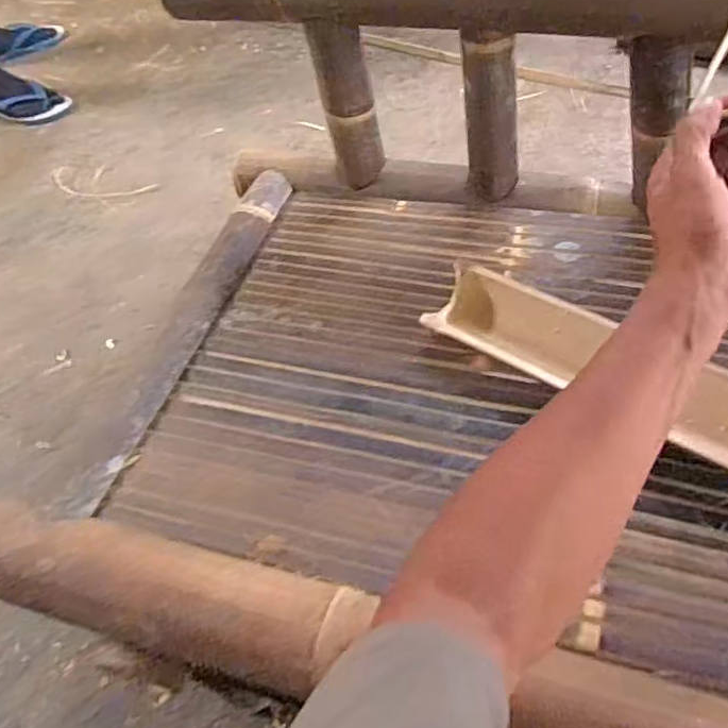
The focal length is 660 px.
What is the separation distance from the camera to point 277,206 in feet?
2.78

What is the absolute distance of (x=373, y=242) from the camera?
77.2 cm

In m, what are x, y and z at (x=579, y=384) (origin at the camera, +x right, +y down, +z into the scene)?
(0.124, 0.009, 0.363)

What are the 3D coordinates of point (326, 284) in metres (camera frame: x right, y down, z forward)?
(-0.036, -0.096, 0.748)

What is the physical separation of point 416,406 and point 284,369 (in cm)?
14.6

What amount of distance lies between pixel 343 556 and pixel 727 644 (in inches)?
11.89

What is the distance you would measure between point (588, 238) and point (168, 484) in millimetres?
498

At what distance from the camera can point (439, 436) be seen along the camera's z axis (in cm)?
61.2

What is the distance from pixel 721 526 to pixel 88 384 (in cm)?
99.8

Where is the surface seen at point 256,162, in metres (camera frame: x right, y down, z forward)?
(-0.139, -0.279, 0.882)

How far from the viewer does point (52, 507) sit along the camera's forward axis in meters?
0.65

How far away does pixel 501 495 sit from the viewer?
0.35 m

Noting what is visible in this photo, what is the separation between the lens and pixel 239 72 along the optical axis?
5.578 feet

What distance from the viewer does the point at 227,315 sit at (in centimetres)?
75.5

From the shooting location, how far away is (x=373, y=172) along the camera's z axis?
820 mm

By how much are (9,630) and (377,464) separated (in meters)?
0.64

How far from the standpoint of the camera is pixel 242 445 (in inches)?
25.98

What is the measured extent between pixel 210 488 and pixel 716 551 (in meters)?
0.44
